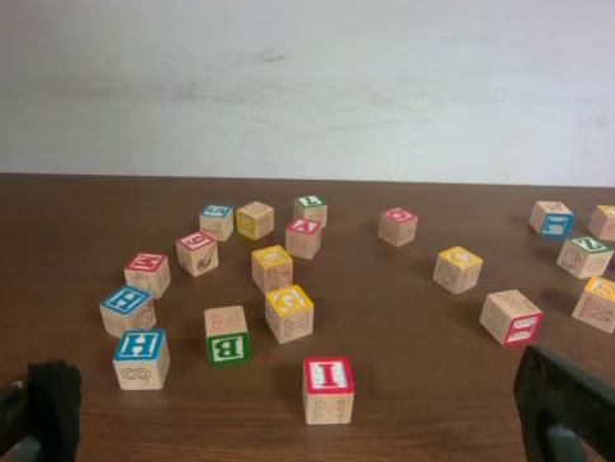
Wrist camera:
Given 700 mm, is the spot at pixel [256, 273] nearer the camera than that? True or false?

true

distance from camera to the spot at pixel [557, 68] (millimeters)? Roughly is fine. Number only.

557

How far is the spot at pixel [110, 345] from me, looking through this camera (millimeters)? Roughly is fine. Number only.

322

